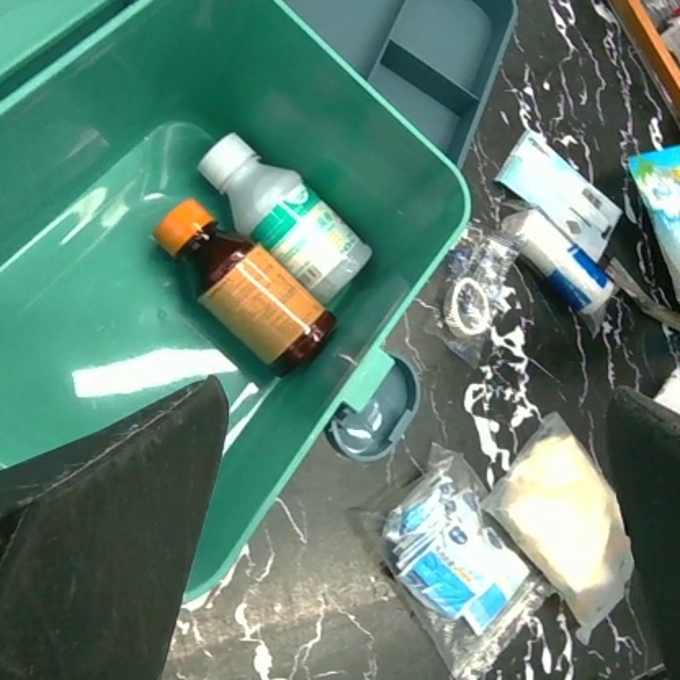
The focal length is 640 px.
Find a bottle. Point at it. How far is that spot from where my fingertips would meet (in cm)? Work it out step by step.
Where the fingertips would meet: pixel (411, 400), depth ≈ 14.9 cm
Bottle: pixel (247, 290), depth ≈ 31.7 cm
Forward = object depth - fingertip depth = 31.7 - 14.9 = 16.8 cm
Right of the fingertips ≈ -8.3 cm
Down from the fingertips ≈ -3.3 cm
Distance = √(forward² + right² + down²) = √(16.8² + (-8.3)² + (-3.3)²) = 19.0 cm
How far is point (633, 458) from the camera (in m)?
0.129
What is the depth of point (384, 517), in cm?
36.9
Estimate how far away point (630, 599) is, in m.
0.444
